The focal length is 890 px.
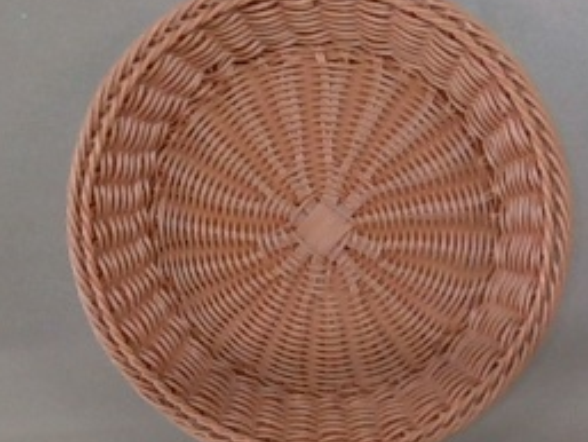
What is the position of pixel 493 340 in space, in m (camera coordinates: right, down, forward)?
(0.122, 0.073, 0.531)

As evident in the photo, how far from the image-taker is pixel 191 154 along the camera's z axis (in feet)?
1.882

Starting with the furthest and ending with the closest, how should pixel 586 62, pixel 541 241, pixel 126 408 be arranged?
pixel 126 408 > pixel 586 62 > pixel 541 241

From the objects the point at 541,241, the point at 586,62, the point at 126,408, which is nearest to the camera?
the point at 541,241

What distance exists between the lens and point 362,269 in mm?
561

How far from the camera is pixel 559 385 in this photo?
0.563 m

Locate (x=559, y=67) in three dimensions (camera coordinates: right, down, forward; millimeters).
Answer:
(164, -94, 548)

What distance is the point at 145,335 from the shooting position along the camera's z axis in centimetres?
55.5

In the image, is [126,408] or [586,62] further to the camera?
[126,408]

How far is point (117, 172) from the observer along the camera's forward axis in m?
0.553

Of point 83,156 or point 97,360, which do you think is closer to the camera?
point 83,156

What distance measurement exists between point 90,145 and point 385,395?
9.11 inches

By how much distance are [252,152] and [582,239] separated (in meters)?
0.215

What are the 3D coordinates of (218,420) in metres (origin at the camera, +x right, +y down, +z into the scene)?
(-0.046, 0.122, 0.542)

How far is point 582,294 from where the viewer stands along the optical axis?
55.6 centimetres

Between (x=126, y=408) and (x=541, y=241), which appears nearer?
(x=541, y=241)

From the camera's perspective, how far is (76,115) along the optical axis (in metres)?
0.593

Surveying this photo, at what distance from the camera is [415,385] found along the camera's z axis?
553 mm

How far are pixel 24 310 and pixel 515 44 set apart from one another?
1.183 feet

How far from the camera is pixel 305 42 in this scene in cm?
55.3

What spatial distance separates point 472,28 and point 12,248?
1.067 feet

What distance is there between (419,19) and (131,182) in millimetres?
197
